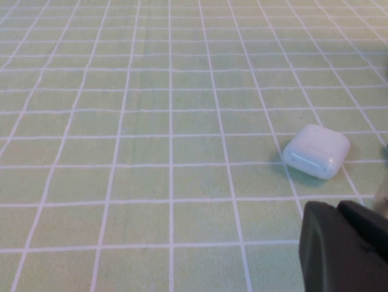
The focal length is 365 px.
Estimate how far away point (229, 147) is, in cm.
32.6
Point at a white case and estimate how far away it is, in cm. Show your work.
Position in the image: (316, 151)
Opposite edges: (291, 139), (342, 161)
Span in pixels = √((342 − 291)² + (161 − 139)²) = 56 px
Real span ≈ 4.3 cm
Distance from the camera = focal length × real span / span in pixels = 365 × 4.3 / 56 = 28.0 cm
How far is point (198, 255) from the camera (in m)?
0.244
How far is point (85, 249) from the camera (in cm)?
24.8
